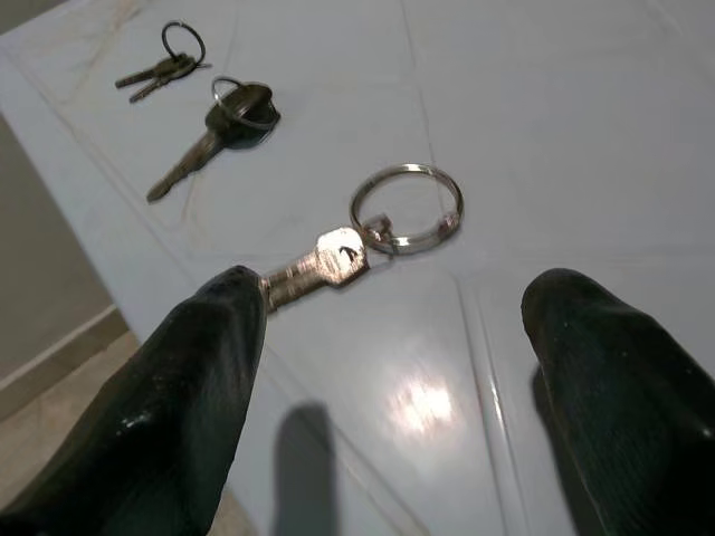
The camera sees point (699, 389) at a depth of 61mm.
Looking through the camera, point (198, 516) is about 68mm away.
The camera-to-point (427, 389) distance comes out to 129mm.
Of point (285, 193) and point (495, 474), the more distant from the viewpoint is point (285, 193).
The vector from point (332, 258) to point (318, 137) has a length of 74mm.
